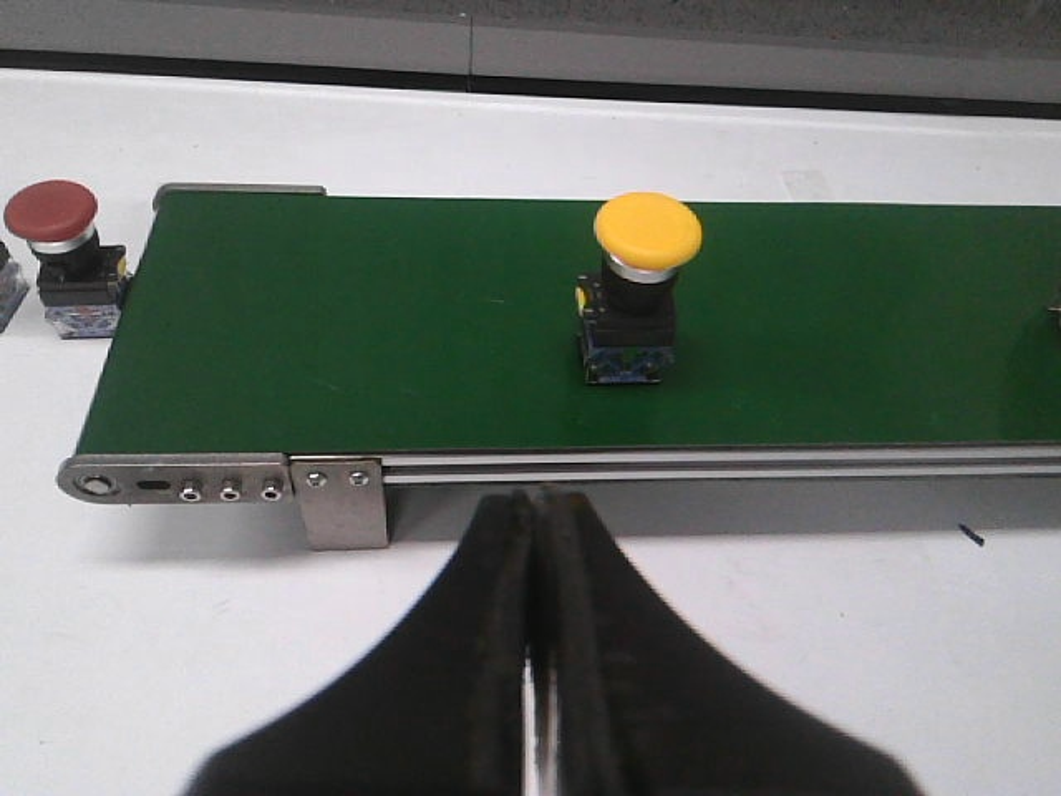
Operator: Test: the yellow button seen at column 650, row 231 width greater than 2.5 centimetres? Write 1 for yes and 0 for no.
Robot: 1
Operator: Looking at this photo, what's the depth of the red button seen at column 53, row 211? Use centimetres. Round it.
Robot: Its depth is about 37 centimetres.
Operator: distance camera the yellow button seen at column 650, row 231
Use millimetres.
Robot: It's 288 millimetres away.
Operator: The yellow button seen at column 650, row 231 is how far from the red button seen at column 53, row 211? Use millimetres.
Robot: Best guess: 269 millimetres.
